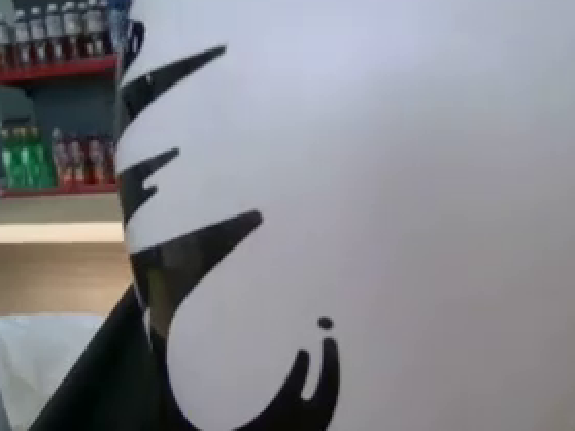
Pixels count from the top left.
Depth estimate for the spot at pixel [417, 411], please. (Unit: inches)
I'd say 2.6 inches.

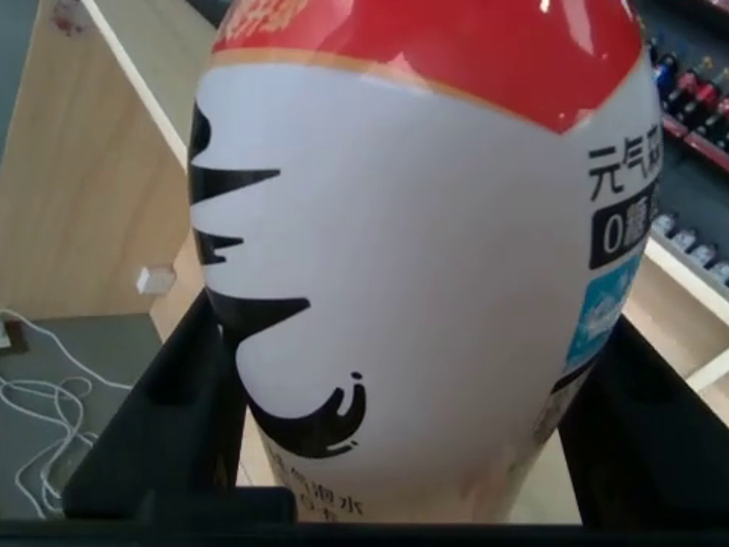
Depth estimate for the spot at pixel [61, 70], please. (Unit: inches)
I'd say 40.1 inches.

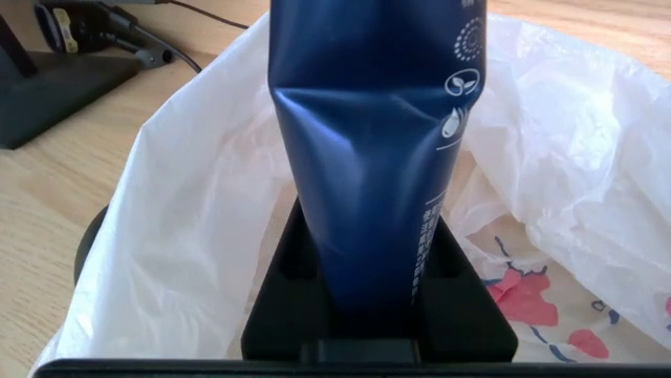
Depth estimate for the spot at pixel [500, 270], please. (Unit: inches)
I'd say 8.2 inches.

